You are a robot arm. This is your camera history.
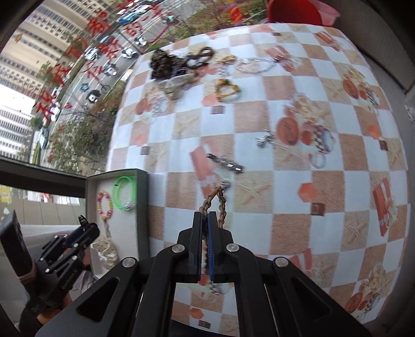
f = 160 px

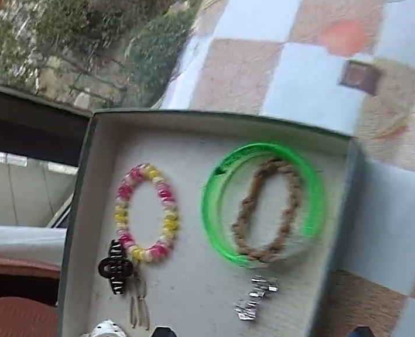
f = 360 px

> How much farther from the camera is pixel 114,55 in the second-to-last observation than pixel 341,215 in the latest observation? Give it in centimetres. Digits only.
25.0
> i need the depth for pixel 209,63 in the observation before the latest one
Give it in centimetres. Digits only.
32.1
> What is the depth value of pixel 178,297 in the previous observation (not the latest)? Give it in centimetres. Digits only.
25.1
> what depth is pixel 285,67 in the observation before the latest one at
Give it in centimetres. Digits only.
24.9
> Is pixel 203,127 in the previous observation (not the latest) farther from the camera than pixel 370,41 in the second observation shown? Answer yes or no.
Yes.
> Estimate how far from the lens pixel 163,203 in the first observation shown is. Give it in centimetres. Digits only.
29.8
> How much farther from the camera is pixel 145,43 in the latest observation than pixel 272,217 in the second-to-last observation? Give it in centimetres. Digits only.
194.4
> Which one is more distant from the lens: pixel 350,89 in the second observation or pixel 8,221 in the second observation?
pixel 8,221 in the second observation
